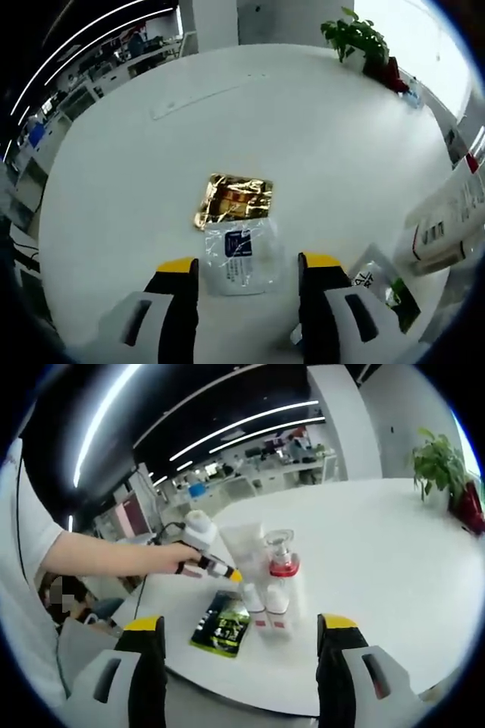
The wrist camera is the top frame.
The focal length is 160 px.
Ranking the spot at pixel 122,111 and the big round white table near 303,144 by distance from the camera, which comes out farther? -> The spot at pixel 122,111
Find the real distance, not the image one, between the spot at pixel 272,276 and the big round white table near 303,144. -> 0.157 m
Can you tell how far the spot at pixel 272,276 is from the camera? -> 0.113 m
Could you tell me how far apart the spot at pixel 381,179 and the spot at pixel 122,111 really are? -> 0.555 m
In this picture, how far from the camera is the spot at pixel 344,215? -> 0.138 m
